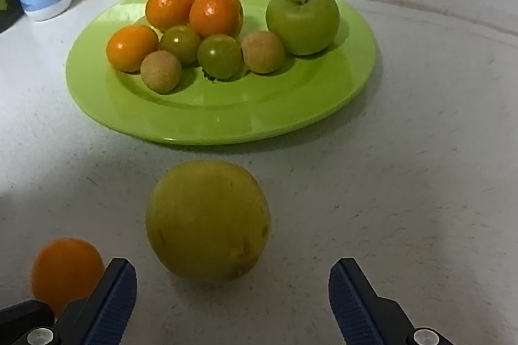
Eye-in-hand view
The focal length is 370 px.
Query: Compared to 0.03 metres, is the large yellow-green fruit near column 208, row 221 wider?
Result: yes
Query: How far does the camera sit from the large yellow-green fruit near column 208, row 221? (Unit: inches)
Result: It's roughly 5.0 inches from the lens.
